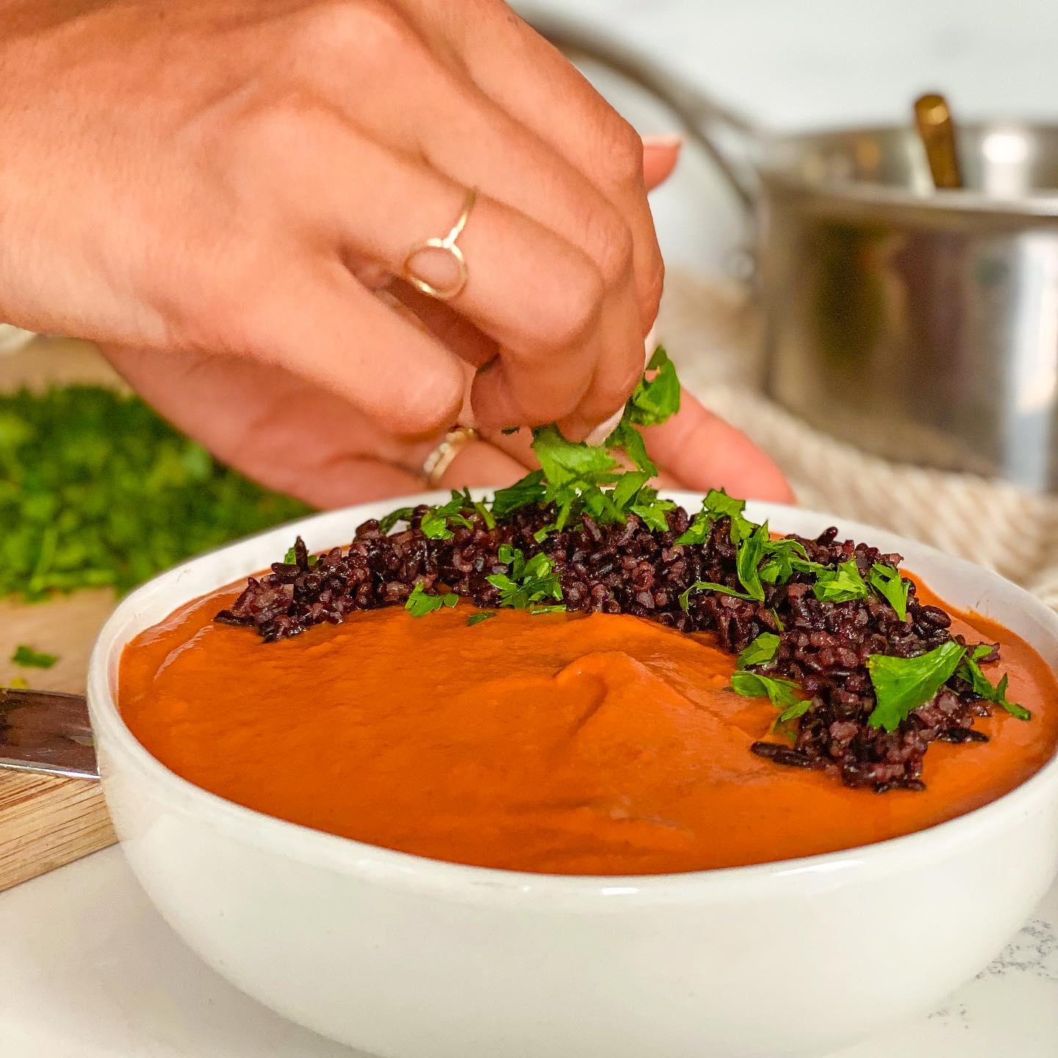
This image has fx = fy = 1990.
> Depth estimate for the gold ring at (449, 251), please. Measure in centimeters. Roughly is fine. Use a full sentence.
Seen from the camera, the gold ring at (449, 251) lies at a depth of 30 centimeters.
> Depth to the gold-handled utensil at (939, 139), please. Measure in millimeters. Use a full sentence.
The gold-handled utensil at (939, 139) lies at roughly 596 millimeters from the camera.
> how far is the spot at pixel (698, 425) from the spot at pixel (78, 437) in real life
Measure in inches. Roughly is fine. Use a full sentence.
Going straight from the spot at pixel (78, 437) to the spot at pixel (698, 425) covers 7 inches.
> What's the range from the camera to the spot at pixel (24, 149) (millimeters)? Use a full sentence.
In camera coordinates, the spot at pixel (24, 149) has a depth of 315 millimeters.
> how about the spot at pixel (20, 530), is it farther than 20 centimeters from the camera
Yep.
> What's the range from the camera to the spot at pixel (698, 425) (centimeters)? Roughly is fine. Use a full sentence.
The spot at pixel (698, 425) has a depth from the camera of 46 centimeters.
